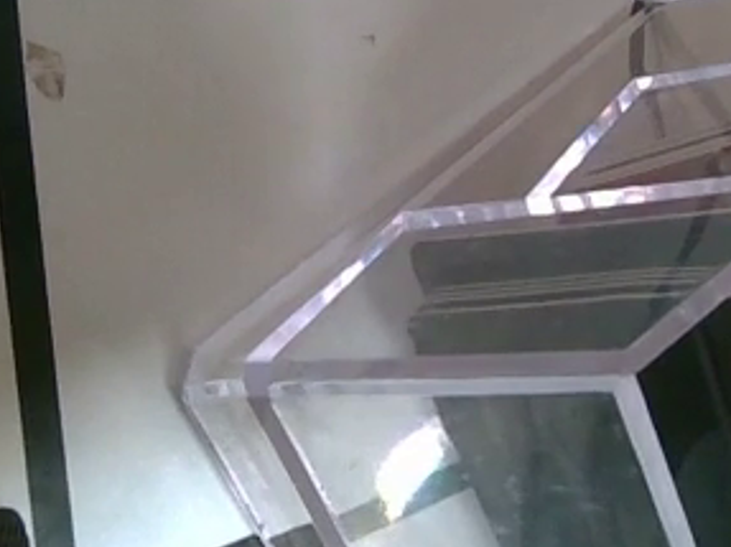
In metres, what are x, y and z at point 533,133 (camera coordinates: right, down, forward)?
(0.023, -0.019, 0.138)

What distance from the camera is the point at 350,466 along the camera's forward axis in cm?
12.6

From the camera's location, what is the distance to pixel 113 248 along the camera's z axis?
0.103 metres

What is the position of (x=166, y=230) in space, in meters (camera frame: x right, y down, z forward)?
(-0.021, -0.005, 0.106)

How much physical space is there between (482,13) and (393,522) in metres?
0.067

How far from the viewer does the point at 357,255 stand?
0.123 meters

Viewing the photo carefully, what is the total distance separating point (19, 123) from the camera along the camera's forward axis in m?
0.095

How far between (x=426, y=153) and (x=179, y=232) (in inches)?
1.42

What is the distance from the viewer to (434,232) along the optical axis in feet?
0.406

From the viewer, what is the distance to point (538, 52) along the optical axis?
0.139m

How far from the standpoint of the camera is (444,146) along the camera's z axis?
0.130 meters

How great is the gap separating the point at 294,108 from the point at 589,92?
5.0 centimetres

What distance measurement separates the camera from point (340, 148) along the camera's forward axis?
119 millimetres

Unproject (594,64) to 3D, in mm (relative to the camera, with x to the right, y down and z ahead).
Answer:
(34, -31, 145)

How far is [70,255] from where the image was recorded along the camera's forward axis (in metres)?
0.100

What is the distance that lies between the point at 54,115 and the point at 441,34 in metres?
0.052
